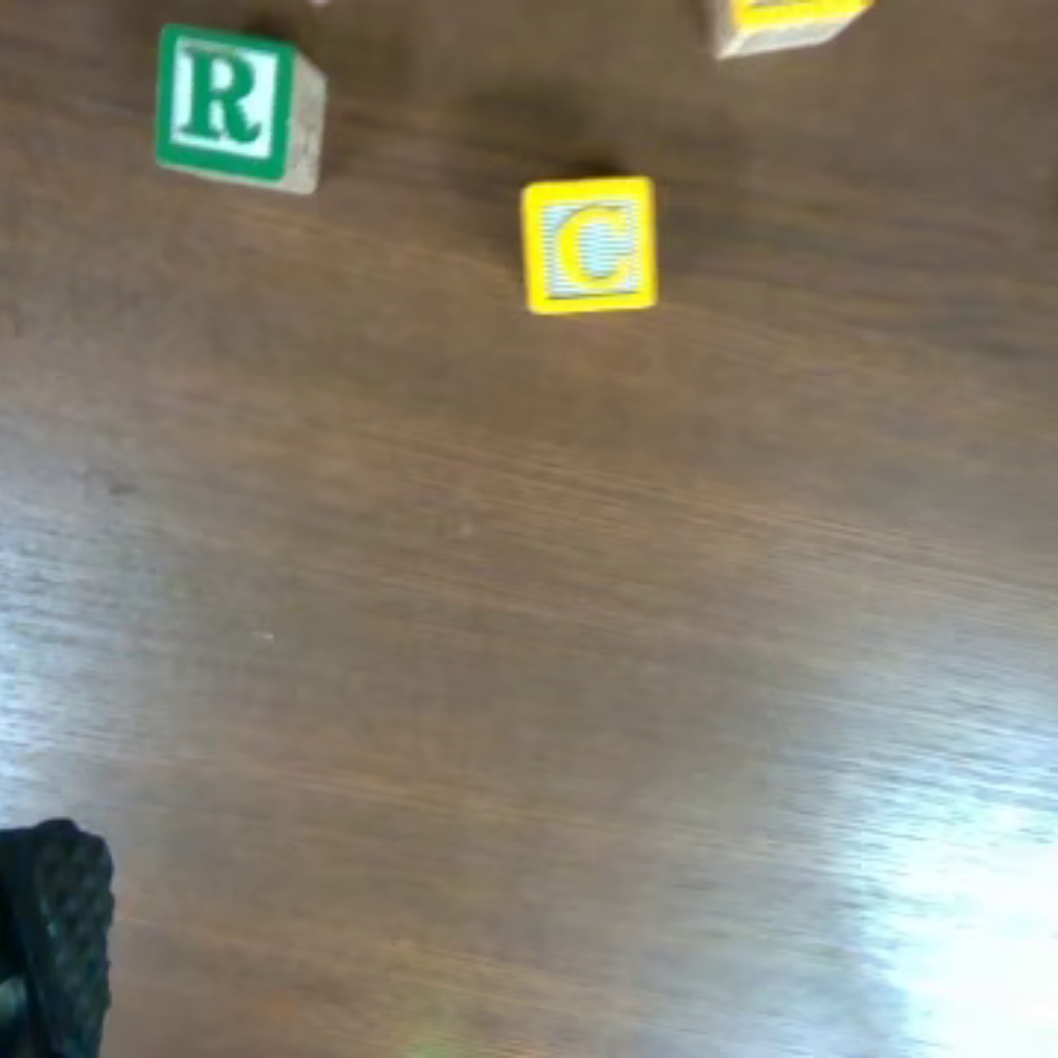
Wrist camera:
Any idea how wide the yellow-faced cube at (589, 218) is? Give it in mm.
approx. 30 millimeters
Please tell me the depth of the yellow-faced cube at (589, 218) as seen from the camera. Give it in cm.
approx. 22.2 centimeters
